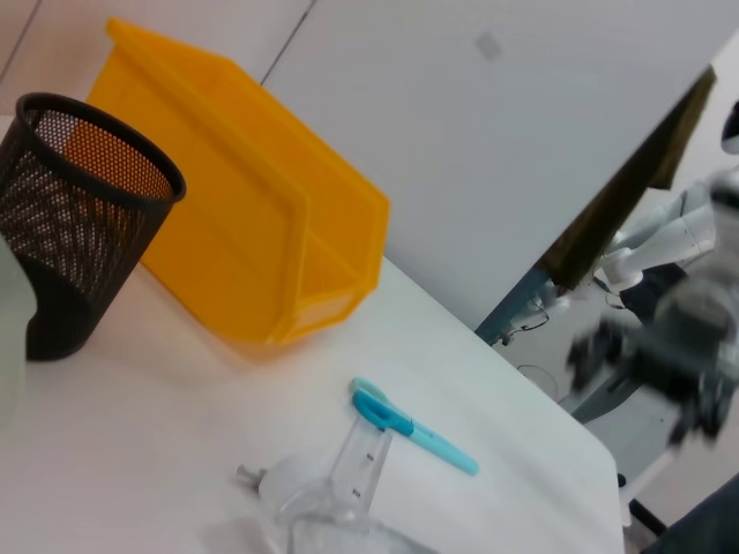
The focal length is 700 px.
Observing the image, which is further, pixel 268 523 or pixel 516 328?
pixel 516 328

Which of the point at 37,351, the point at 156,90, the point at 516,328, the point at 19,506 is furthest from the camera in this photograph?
the point at 516,328

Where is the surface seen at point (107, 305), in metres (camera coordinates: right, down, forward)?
(-0.132, 0.013, 0.367)

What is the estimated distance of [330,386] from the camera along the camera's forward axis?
51.6cm

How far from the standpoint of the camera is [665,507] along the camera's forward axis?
2.571m

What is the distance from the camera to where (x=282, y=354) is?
50.7cm

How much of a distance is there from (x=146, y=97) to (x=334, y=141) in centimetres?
44.0

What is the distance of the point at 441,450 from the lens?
1.755ft

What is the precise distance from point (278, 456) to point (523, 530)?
0.728ft

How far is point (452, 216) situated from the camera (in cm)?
86.4

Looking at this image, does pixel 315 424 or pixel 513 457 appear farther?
pixel 513 457

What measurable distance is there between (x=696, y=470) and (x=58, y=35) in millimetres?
2567

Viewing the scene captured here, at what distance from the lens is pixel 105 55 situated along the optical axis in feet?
1.890

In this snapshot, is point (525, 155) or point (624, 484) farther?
point (624, 484)

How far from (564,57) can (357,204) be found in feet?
1.287

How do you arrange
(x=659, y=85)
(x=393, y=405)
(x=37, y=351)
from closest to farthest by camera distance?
(x=37, y=351)
(x=393, y=405)
(x=659, y=85)

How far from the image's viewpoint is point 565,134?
81.4 centimetres

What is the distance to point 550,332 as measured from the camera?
2296 mm

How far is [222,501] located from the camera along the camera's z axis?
1.165ft

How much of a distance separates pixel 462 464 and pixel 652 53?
513 mm

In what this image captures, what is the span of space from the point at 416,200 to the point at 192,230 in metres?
0.453

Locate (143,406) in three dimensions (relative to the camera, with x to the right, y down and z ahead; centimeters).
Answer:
(-11.5, 6.7, 37.4)

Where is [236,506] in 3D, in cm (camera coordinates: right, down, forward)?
(-6.4, 11.5, 35.9)
